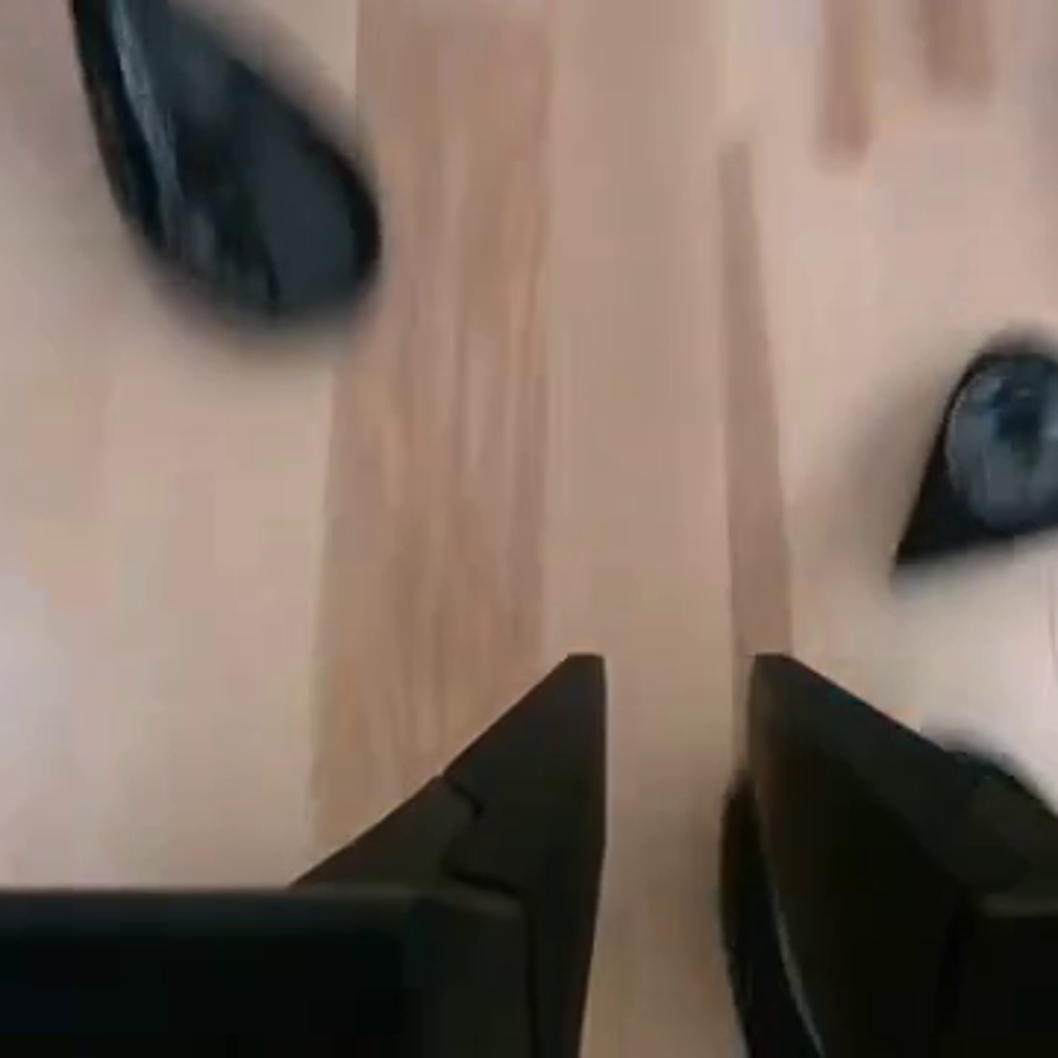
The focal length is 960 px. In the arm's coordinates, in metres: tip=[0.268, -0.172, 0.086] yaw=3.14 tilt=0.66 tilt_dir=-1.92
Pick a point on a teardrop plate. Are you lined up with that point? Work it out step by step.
Teardrop plate: pixel (1003, 442)
Going straight down, the gripper lands at: (531, 748)
Gap right in the picture ≈ 0.114 m
Gap up in the picture ≈ 0.073 m
Picture right, in the arm's axes = (cos(yaw), sin(yaw)) = (cos(3.14), sin(3.14)) = (-1.000, 0.002)
Picture up, in the arm's axes = (-sin(yaw), cos(yaw)) = (-0.002, -1.000)
Move = gap right × picture right + gap up × picture up = 0.114 × (-1.000, 0.002) + 0.073 × (-0.002, -1.000) = (-0.114, -0.073) m
New position = tip + move = (0.268, -0.172) + (-0.114, -0.073) = (0.154, -0.245) m
Length of the move = √((-0.114)² + (-0.073)²) = 0.135 m
Lined up (within 0.02 m)? 0.135 ≥ 0.02, so no
